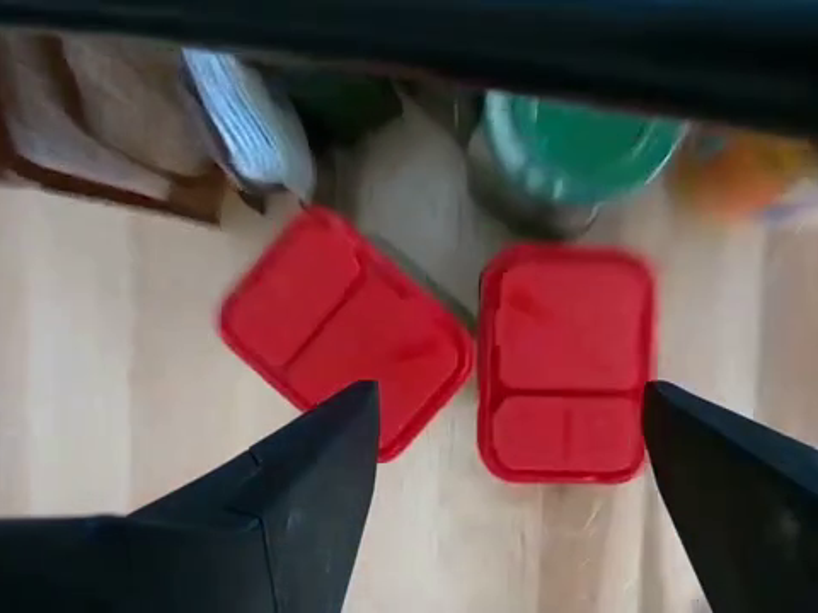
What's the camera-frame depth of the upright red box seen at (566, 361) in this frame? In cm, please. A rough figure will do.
Around 15 cm
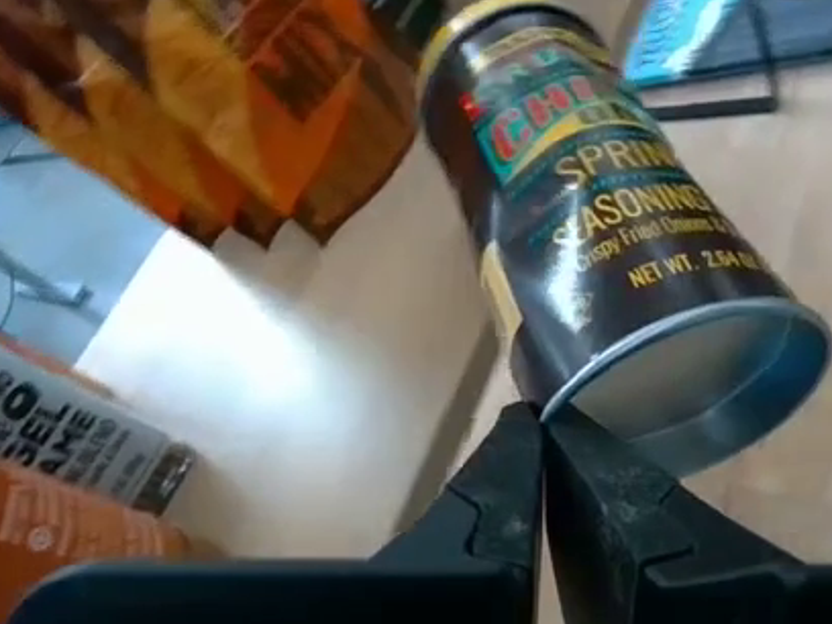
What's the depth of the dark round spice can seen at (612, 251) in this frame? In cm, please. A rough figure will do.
Around 10 cm
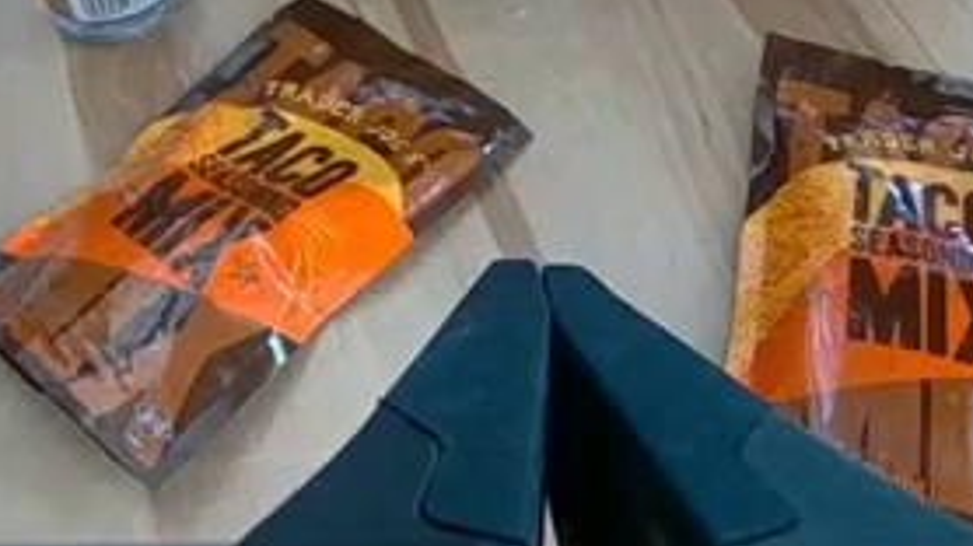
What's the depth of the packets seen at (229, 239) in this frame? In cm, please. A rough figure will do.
Around 25 cm
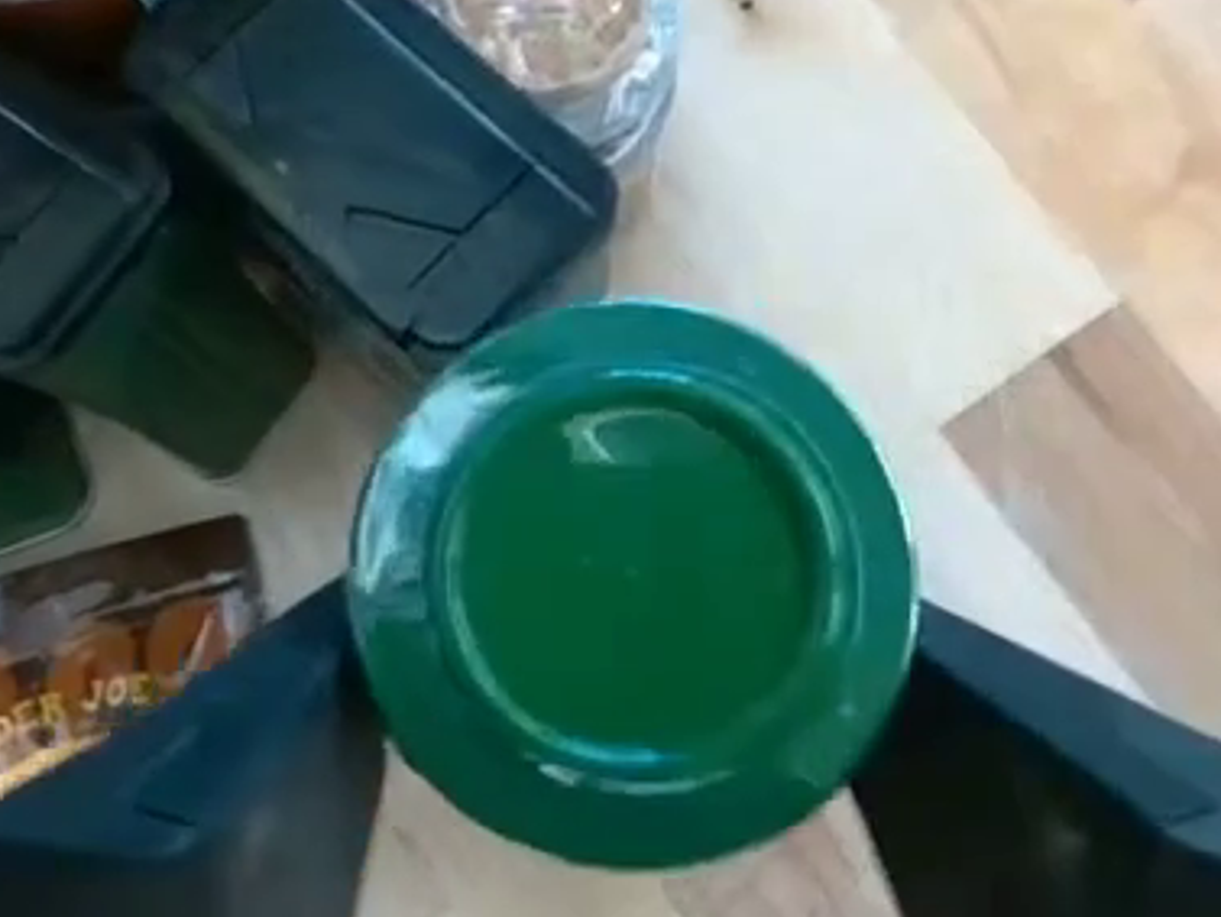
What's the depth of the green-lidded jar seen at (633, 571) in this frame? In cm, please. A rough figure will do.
Around 8 cm
